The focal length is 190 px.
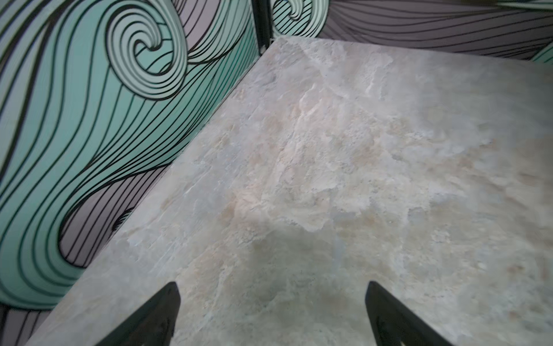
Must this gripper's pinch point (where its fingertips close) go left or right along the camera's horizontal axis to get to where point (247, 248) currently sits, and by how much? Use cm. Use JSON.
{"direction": "left", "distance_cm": 2.3}

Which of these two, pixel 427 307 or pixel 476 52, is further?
pixel 476 52

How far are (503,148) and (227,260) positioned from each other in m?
0.314

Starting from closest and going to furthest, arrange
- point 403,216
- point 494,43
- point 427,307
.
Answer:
1. point 427,307
2. point 403,216
3. point 494,43

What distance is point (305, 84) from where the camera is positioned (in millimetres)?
307

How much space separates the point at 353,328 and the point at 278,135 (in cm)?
20.0

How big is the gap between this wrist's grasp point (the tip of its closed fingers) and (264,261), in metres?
0.086

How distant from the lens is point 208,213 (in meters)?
0.209

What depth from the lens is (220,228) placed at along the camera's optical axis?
198mm

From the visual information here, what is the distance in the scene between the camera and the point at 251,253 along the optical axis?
0.183 metres

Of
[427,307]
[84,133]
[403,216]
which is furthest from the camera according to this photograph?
[84,133]

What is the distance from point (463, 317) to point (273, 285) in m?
0.143

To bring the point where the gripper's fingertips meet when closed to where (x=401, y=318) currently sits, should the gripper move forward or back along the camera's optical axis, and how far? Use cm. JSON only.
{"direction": "back", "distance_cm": 2.3}

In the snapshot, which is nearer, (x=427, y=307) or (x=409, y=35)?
(x=427, y=307)

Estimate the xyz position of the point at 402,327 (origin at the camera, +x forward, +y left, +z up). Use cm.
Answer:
(6.9, -4.7, -5.0)

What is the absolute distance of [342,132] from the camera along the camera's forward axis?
248 millimetres

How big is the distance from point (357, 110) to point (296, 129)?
88 mm

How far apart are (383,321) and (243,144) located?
21.6 centimetres

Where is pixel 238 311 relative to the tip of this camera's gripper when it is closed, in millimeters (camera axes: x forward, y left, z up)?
(65, 27, -51)

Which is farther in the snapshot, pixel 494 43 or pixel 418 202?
pixel 494 43

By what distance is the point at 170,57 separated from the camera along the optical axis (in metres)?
0.267

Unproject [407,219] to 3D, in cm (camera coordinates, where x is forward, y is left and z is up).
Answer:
(18.3, -12.7, -3.7)

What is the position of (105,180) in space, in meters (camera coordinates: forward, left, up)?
(0.234, 0.202, -0.002)

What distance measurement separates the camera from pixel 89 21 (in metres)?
0.185

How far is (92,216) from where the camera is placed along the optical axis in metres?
0.233

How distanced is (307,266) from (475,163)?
20.7 centimetres

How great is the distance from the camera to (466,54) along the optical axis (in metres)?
0.303
